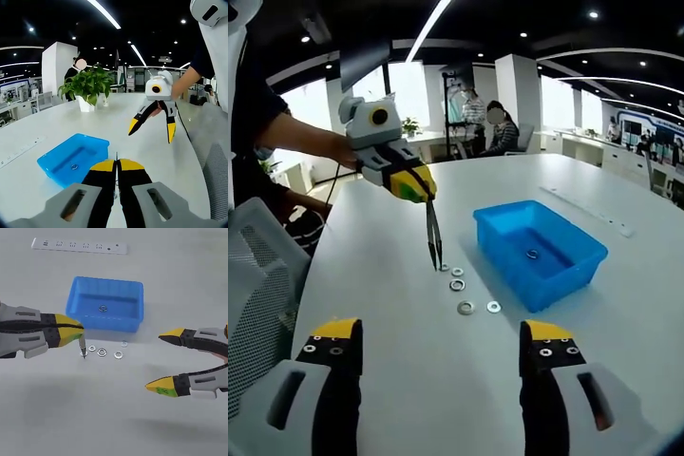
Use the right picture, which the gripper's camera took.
> what is distance of the washers at pixel 457,284 to the camera
a. 0.240 m b. 0.507 m
a. 0.240 m
> Is it more than 0.07 m from the camera to the container at pixel 570,272?
a. No b. Yes
b. Yes
> Could you tell me how far apart the spot at pixel 556,221 and the washers at pixel 457,284 really are?
a. 0.063 m b. 0.105 m c. 0.176 m d. 0.293 m
c. 0.176 m
